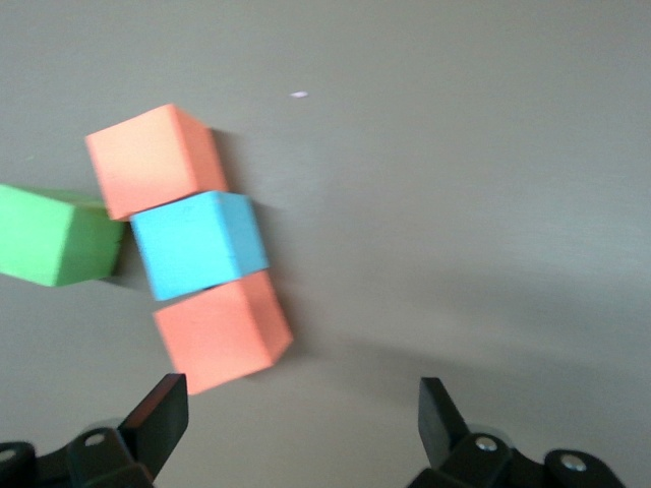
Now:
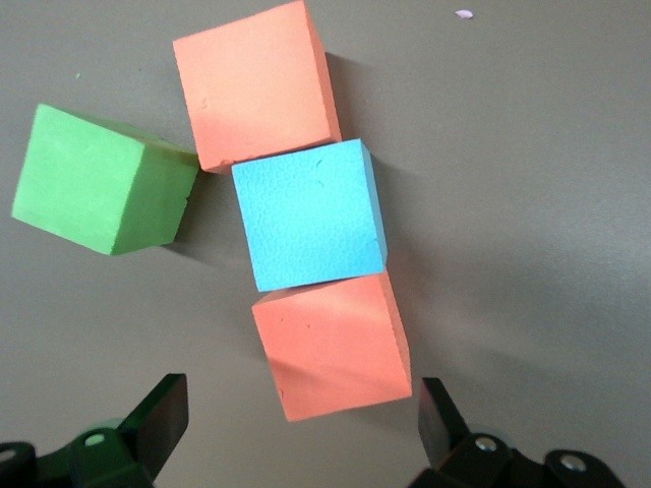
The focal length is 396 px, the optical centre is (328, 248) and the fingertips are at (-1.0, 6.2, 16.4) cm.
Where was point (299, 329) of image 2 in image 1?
[187, 325]
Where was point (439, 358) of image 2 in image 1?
[314, 339]
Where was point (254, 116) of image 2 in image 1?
[145, 180]
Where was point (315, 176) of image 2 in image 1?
[190, 217]
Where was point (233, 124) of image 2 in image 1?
[131, 187]
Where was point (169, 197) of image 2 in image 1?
[99, 242]
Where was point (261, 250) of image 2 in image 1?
[158, 272]
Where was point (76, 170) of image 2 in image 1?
[25, 228]
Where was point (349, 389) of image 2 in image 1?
[226, 365]
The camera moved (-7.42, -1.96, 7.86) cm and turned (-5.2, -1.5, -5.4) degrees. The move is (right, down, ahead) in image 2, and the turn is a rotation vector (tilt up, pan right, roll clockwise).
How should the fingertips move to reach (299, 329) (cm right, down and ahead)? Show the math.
Match in image 1: (187, 325)
Lens distortion: small
Corrected for the turn = (187, 325) rotated by (5.2, 1.5, 5.4) degrees = (195, 275)
Parallax in x = 195 - 299 = -104 px
Pixels from centre = 195 - 328 = -133 px
Depth = (focal length * move right - pixels from centre * move ahead) / parallax = (396 * (-7.42) - (-133) * 7.86) / (-104) = (-2938.32 - (-1045.38)) / (-104) = -1892.94 / (-104) = 18.2 cm
Right of the camera = (x - centre x) * depth / focal length = (299 - 328) * 18.2 / 396 = -1.3 cm
Down from the camera = (y - centre y) * depth / focal length = (329 - 248) * 18.2 / 396 = 3.7 cm
From the fingertips = (right, down, depth) - fingertips = (-1.3, 3.7, 18.2) - (-1.0, 6.2, 16.4) = (-0.3, -2.5, 1.8) cm
Would the fingertips close on that exact spot? no
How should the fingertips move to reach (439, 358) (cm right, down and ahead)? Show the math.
Match in image 1: (314, 339)
Lens distortion: small
Corrected for the turn = (314, 339) rotated by (5.2, 1.5, 5.4) degrees = (318, 301)
Parallax in x = 318 - 439 = -121 px
Pixels from centre = 318 - 328 = -10 px
Depth = (focal length * move right - pixels from centre * move ahead) / parallax = (396 * (-7.42) - (-10) * 7.86) / (-121) = (-2938.32 - (-78.6)) / (-121) = -2859.72 / (-121) = 23.6 cm
Right of the camera = (x - centre x) * depth / focal length = (439 - 328) * 23.6 / 396 = 6.6 cm
Down from the camera = (y - centre y) * depth / focal length = (358 - 248) * 23.6 / 396 = 6.6 cm
From the fingertips = (right, down, depth) - fingertips = (6.6, 6.6, 23.6) - (-1.0, 6.2, 16.4) = (7.6, 0.4, 7.2) cm
Would the fingertips close on that exact spot? no
